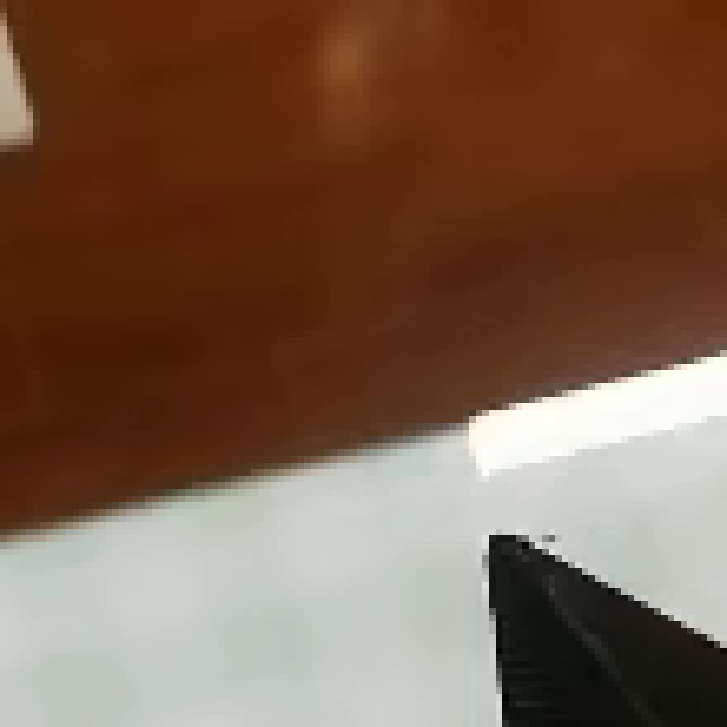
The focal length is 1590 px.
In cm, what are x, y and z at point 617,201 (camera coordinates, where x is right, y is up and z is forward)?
(12.5, 8.1, 80.4)

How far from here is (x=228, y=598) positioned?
2.191ft

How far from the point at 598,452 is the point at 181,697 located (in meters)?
0.212

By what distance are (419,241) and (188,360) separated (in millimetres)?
132

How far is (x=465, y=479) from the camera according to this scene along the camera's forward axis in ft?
2.312

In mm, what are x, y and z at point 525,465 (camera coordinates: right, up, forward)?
(70, -45, 707)

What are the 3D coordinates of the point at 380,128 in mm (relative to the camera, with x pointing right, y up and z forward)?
(8, 123, 833)

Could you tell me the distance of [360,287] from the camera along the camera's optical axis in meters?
0.768

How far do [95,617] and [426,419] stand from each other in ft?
0.569

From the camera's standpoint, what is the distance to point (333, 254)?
781 mm

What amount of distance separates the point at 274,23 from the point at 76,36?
0.363ft

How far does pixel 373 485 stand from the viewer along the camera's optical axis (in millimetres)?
702

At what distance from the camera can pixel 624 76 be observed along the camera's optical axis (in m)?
0.856

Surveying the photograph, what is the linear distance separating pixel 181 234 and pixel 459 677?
0.268 meters

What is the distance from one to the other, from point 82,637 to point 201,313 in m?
0.176

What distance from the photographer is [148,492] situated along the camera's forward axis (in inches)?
27.40

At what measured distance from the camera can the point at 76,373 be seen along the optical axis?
73.4cm

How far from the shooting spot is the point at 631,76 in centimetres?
85.6
